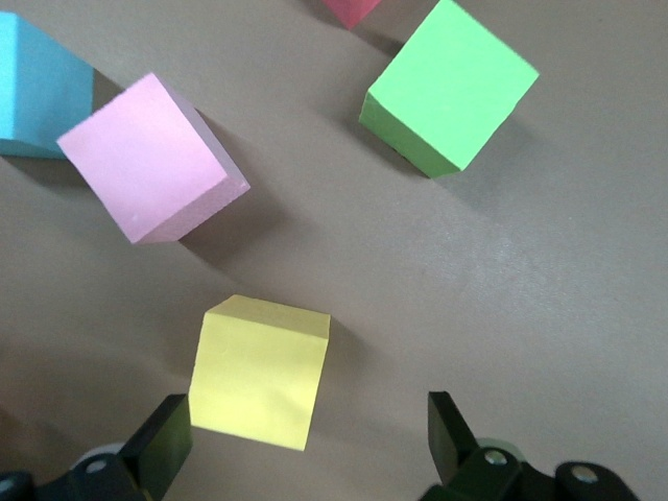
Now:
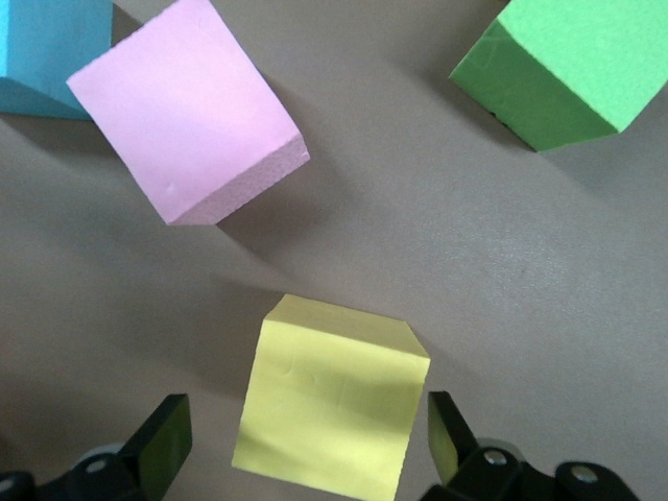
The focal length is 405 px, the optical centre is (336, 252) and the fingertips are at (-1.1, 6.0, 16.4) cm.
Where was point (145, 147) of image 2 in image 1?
[115, 188]
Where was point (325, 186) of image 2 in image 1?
[263, 208]
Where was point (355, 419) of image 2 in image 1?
[274, 385]
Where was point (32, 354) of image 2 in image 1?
[33, 346]
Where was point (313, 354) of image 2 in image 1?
[242, 338]
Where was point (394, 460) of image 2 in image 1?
[304, 415]
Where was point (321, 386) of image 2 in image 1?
[249, 361]
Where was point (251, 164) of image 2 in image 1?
[193, 199]
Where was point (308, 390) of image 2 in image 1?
[239, 364]
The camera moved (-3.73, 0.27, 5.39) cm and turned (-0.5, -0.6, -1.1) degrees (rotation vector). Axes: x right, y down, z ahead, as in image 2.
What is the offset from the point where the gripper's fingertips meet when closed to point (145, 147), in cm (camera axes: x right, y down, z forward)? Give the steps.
In image 1: (115, 188)
Lens distortion: small
Without the rotation = (115, 188) rotated by (0.5, 0.6, 1.1) degrees = (121, 181)
Disparity in y = 181 - 147 = 34 px
Pixels from centre = 181 - 252 = -71 px
Depth = (focal length * move down - pixels from centre * move ahead) / disparity = (405 * 0.27 - (-71) * 5.39) / 34 = (109.35 - (-382.69)) / 34 = 492.04 / 34 = 14.5 cm
Right of the camera = (x - centre x) * depth / focal length = (145 - 336) * 14.5 / 405 = -6.8 cm
Down from the camera = (y - centre y) * depth / focal length = (147 - 252) * 14.5 / 405 = -3.8 cm
Offset = (right, down, depth) - fingertips = (-6.8, -3.8, 14.5) - (-1.1, 6.0, 16.4) = (-5.7, -9.8, -1.9) cm
Would the fingertips close on that exact spot? no
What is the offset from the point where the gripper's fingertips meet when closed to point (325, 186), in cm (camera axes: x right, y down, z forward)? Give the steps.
In image 1: (263, 208)
Lens distortion: small
Without the rotation = (263, 208) rotated by (0.5, 0.6, 1.1) degrees = (268, 203)
Disparity in x = 268 - 325 = -57 px
Pixels from centre = 268 - 336 = -68 px
Depth = (focal length * move right - pixels from centre * move ahead) / disparity = (405 * (-3.73) - (-68) * 5.39) / (-57) = (-1510.65 - (-366.52)) / (-57) = -1144.13 / (-57) = 20.1 cm
Right of the camera = (x - centre x) * depth / focal length = (325 - 336) * 20.1 / 405 = -0.5 cm
Down from the camera = (y - centre y) * depth / focal length = (186 - 252) * 20.1 / 405 = -3.3 cm
Offset = (right, down, depth) - fingertips = (-0.5, -3.3, 20.1) - (-1.1, 6.0, 16.4) = (0.6, -9.3, 3.7) cm
Would the fingertips close on that exact spot? no
